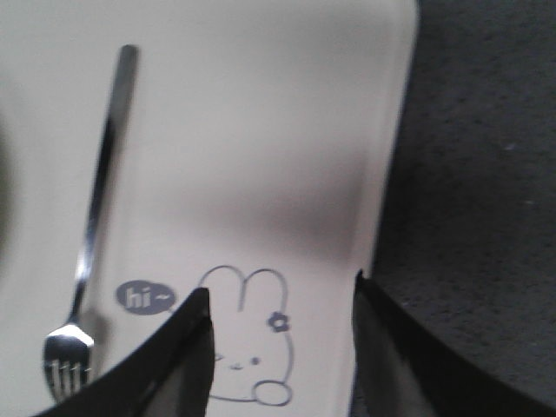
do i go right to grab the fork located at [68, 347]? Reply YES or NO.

NO

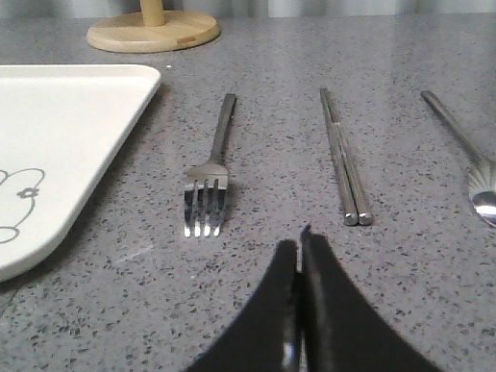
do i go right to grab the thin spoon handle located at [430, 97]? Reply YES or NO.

YES

